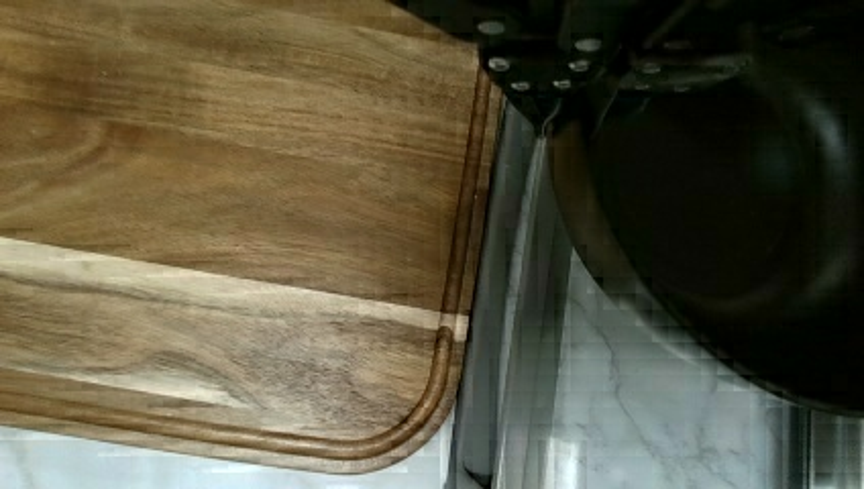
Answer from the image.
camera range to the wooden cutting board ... 33.9 centimetres
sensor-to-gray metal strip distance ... 32.1 centimetres
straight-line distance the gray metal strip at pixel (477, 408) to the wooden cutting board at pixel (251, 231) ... 15.2 centimetres
